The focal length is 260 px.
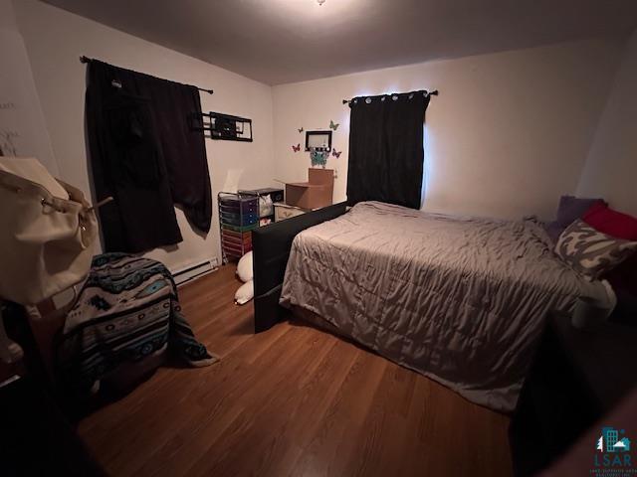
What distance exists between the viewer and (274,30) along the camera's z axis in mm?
1880

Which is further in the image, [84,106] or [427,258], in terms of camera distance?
[84,106]

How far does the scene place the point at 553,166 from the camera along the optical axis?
7.22ft

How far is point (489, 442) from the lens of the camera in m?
1.20

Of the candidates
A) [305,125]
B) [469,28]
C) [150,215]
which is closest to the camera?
[469,28]

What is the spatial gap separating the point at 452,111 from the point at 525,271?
1.82 m

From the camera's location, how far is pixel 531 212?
7.68 feet

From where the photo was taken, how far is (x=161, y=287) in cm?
147

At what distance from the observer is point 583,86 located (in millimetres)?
1994

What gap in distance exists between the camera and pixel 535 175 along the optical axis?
227 centimetres

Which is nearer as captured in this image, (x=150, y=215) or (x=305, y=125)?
(x=150, y=215)

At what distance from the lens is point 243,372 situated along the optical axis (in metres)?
1.54

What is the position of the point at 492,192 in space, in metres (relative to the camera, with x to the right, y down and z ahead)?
(1.67, -0.45, 2.46)

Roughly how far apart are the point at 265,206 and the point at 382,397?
2396 millimetres

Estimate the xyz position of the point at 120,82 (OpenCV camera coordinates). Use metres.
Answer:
(-1.52, -1.20, 1.96)

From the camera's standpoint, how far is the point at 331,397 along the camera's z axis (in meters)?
1.41

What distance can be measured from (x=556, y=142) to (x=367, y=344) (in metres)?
2.31

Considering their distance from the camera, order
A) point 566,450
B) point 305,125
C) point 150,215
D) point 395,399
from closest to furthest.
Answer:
point 566,450 → point 395,399 → point 150,215 → point 305,125

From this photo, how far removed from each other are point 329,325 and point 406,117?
2.18 meters

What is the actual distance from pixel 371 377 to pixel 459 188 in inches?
80.1

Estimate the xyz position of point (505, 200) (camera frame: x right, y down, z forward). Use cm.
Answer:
(177, -36, 242)

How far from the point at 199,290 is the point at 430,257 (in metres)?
2.08
